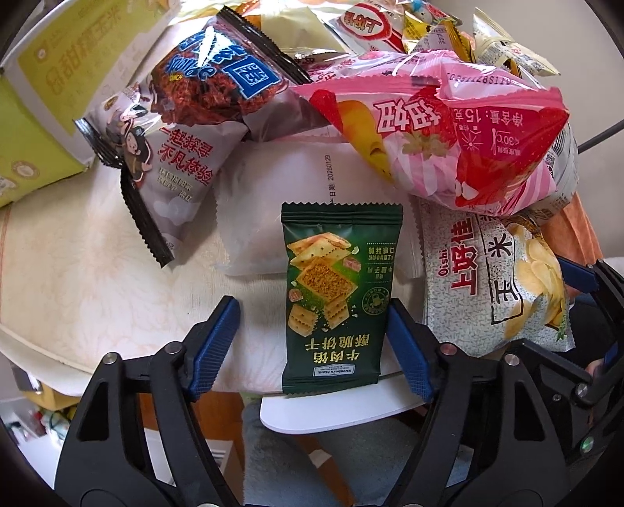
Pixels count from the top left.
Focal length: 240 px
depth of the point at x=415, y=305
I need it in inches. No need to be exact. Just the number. 5
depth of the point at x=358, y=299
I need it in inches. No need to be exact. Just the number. 4
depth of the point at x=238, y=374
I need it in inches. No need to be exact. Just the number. 4
